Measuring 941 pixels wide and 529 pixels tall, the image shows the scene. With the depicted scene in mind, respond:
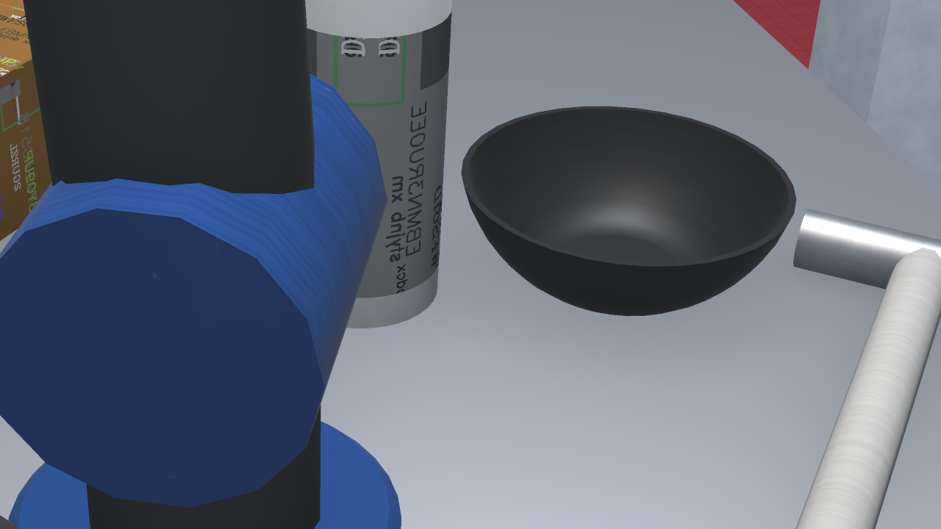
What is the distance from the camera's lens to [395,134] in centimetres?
62.5

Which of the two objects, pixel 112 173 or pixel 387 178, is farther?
pixel 387 178

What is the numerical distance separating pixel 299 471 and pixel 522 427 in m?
0.15

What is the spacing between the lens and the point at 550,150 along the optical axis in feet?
2.44

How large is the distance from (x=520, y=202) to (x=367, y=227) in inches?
10.11

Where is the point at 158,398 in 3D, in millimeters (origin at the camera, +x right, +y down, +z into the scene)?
(-83, 36, 428)

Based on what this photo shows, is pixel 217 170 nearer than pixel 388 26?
Yes

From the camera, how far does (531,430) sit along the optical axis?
615 millimetres

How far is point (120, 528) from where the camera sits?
0.48 metres

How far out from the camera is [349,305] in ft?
1.48

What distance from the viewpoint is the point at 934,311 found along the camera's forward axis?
665 millimetres

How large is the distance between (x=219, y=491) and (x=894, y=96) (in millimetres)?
2080

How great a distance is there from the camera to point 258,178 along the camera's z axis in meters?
0.42

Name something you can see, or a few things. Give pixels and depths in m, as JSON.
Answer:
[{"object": "bowl", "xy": [625, 206], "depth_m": 0.748}]

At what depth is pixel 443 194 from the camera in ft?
2.52

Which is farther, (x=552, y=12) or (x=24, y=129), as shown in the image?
(x=552, y=12)

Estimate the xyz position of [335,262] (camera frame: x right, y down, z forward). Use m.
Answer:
(-0.037, -0.001, 0.440)

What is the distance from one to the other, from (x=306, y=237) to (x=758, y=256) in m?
0.28
